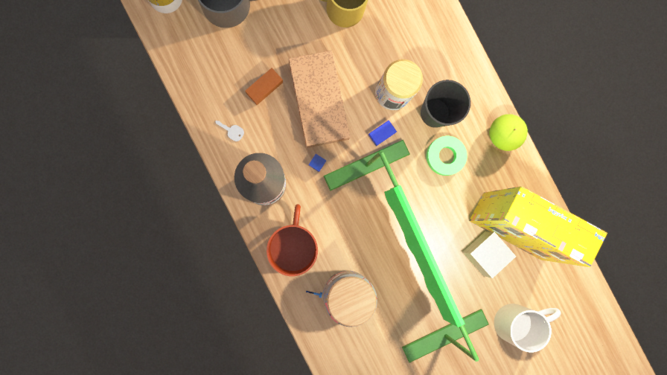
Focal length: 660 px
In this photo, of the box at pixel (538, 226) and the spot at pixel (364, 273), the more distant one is the spot at pixel (364, 273).
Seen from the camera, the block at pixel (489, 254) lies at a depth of 1143 millimetres.
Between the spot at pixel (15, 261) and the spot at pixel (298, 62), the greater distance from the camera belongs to the spot at pixel (15, 261).
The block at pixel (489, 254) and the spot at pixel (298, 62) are 475 millimetres apart.
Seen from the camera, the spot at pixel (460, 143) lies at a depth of 1189 millimetres.
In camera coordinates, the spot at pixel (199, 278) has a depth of 2100 millimetres.
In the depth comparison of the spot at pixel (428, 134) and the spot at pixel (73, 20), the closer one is the spot at pixel (428, 134).
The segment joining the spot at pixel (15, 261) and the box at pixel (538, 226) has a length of 1707 millimetres.
